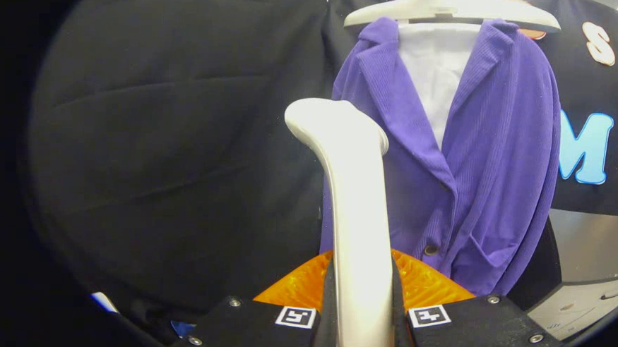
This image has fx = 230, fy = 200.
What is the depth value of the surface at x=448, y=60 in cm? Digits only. 23.6
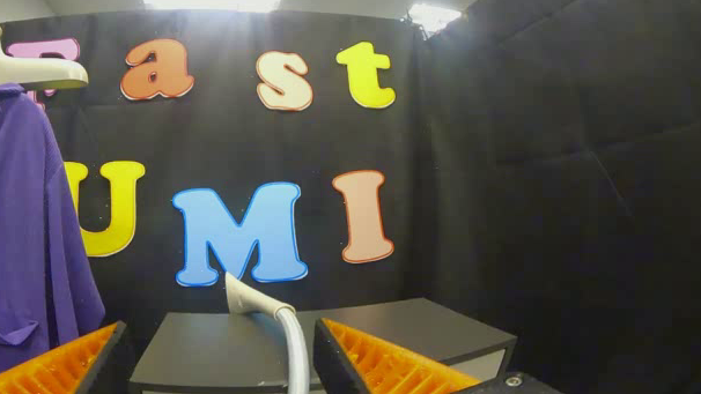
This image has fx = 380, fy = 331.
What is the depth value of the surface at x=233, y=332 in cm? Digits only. 55.4
